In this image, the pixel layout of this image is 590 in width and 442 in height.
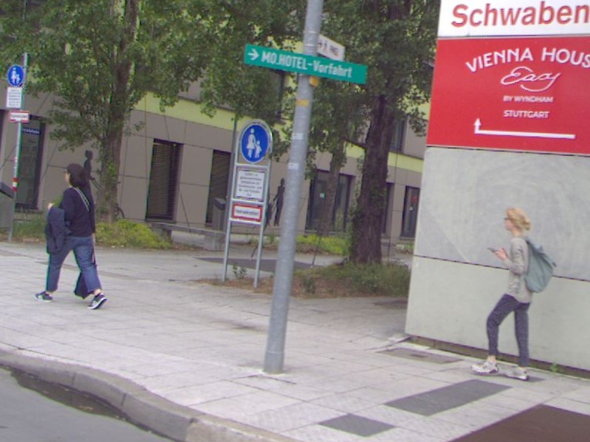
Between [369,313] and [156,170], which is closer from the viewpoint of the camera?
[369,313]

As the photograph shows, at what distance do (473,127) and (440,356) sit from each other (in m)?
2.51

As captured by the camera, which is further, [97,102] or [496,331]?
[97,102]

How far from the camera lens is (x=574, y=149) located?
789cm

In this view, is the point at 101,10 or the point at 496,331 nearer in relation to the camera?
the point at 496,331

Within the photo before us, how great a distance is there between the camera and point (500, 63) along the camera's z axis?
27.8 feet

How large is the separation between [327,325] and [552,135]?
3692 millimetres

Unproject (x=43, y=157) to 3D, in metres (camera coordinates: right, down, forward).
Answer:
(-6.78, -1.68, 22.91)

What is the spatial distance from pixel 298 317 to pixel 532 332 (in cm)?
381

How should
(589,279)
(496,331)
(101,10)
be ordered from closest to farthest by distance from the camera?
(496,331)
(589,279)
(101,10)

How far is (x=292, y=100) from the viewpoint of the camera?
44.6 ft

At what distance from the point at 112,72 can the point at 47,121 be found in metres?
1.79

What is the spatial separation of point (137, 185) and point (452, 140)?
17685mm

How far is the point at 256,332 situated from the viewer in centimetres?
947

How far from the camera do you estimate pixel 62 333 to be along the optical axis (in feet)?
27.2

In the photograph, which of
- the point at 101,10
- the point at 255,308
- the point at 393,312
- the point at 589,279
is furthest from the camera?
the point at 101,10

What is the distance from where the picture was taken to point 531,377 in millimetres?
7457

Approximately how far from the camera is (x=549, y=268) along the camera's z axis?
23.4 ft

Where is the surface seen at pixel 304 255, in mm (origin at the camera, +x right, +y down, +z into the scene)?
(360, 1018, 24204)

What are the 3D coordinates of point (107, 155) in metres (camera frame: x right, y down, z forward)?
(-4.33, -1.46, 19.41)

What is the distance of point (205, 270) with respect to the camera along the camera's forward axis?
55.9 feet

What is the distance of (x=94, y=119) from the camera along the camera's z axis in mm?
19379

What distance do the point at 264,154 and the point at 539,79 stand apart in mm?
5312
